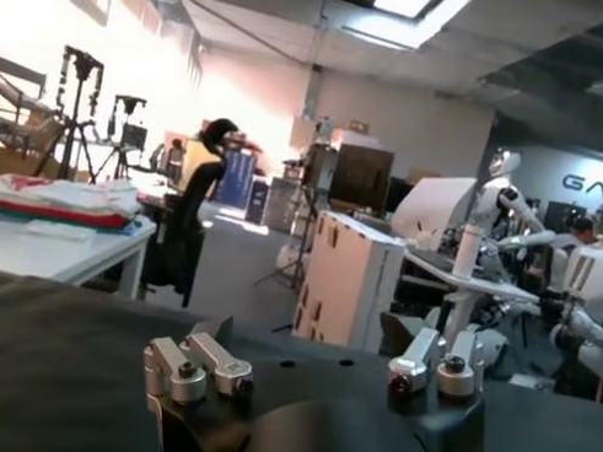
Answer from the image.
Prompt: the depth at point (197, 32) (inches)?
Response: The camera is 292 in from point (197, 32).

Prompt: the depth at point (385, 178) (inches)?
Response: The camera is 86 in from point (385, 178).

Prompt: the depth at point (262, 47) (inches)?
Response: The camera is 297 in from point (262, 47).

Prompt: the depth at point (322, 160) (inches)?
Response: The camera is 127 in from point (322, 160).

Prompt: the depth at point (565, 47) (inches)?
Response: The camera is 220 in from point (565, 47).

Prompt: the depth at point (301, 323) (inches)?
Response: The camera is 73 in from point (301, 323).

